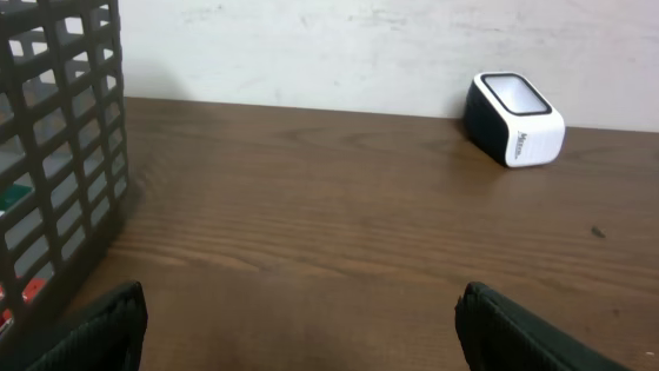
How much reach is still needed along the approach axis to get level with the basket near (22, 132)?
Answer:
Roughly 127 mm.
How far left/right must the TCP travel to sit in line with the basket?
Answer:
That's 154 mm to the left.
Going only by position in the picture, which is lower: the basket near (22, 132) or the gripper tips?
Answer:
In the picture, the gripper tips appear lower than the basket near (22, 132).
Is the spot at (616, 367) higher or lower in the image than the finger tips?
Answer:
In the image, the spot at (616, 367) appears lower than the finger tips.
